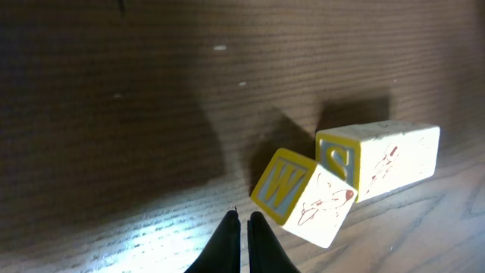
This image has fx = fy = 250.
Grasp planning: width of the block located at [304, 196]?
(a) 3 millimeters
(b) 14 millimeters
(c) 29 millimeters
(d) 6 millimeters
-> c
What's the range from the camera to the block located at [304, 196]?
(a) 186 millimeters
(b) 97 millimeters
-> b
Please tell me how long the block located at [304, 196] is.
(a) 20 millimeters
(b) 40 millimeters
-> b
